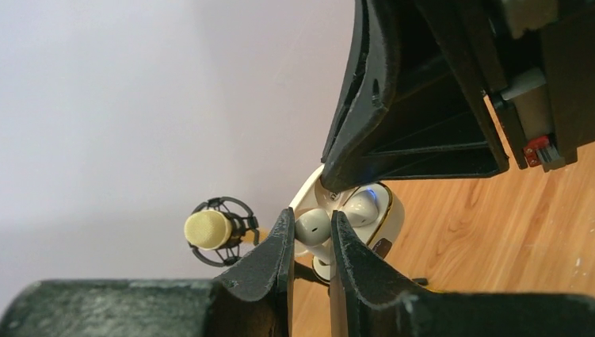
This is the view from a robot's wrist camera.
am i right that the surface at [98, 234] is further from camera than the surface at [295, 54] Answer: No
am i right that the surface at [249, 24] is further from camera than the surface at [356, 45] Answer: Yes
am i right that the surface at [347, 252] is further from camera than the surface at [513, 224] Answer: No
